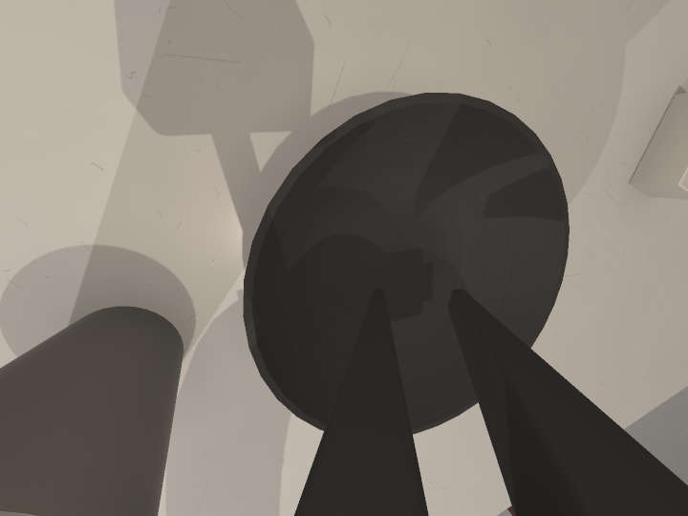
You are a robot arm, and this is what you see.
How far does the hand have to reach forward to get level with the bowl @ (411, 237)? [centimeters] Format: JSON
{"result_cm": 3.6}
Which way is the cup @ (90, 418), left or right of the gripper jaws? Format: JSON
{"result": "left"}
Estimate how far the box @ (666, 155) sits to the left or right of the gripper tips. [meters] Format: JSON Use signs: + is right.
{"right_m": 0.176}
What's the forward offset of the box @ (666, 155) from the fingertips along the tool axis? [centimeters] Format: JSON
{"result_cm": 9.4}
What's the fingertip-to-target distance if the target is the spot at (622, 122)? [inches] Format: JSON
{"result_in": 7.4}
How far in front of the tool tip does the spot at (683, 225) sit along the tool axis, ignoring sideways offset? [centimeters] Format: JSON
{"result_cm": 11.1}
